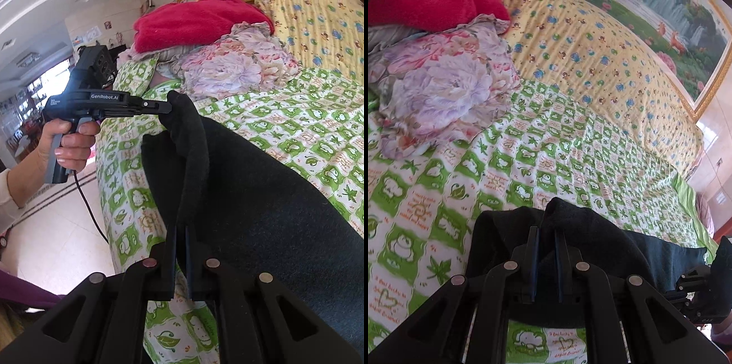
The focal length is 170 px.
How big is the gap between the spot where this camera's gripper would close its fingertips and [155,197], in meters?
0.083

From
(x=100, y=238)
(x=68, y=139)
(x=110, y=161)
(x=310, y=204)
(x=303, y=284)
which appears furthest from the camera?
(x=100, y=238)

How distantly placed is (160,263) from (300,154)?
0.800 ft

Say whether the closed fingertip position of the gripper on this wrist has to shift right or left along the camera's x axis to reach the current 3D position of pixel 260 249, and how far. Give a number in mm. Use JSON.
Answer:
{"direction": "right", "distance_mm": 63}

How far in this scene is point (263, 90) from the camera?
0.372 meters

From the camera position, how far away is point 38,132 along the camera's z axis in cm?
300.9

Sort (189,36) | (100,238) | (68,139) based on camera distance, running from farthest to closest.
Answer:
(100,238) > (189,36) > (68,139)

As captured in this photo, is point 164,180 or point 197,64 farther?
point 197,64

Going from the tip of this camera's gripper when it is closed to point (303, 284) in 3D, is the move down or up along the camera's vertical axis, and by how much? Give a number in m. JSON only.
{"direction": "down", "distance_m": 0.039}

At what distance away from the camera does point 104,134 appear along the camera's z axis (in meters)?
0.429

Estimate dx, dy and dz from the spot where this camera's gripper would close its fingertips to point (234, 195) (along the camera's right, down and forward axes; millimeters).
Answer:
(51, -25, 29)

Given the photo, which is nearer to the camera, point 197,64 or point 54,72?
point 197,64

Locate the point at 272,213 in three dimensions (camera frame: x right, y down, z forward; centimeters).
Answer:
(7.8, 2.6, 13.2)

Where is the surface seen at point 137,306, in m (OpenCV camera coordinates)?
(-0.016, 0.046, 0.050)

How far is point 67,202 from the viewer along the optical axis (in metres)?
1.533

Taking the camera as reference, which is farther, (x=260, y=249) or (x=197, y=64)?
(x=197, y=64)

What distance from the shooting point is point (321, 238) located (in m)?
0.106

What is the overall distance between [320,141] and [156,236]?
0.960 ft

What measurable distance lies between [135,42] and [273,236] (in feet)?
1.838

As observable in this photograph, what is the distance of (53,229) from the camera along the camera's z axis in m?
1.300

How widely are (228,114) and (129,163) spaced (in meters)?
0.224

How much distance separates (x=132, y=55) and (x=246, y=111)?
414mm

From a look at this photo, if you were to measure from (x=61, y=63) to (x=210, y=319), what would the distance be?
15.084ft

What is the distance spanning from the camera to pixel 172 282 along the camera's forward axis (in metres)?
0.069

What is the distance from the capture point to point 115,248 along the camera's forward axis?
0.655 ft

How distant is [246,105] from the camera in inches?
13.53

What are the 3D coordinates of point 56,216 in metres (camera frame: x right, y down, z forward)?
(-1.308, 0.352, 1.428)
